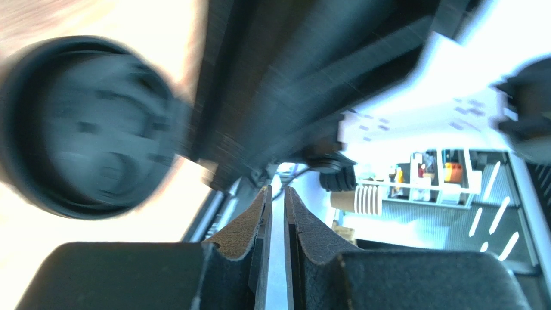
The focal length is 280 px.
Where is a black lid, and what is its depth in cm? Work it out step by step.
Pixel: (91, 129)
Edges: (28, 197), (139, 60)
Size in pixels = √((139 - 28)² + (197 - 60)²) = 176 px
Real size ≈ 7.9 cm
Depth = focal length × real size / size in pixels = 280 × 7.9 / 176 = 12.6 cm
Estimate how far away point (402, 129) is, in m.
0.371
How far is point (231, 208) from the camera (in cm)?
40.5
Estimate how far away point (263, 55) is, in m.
0.066
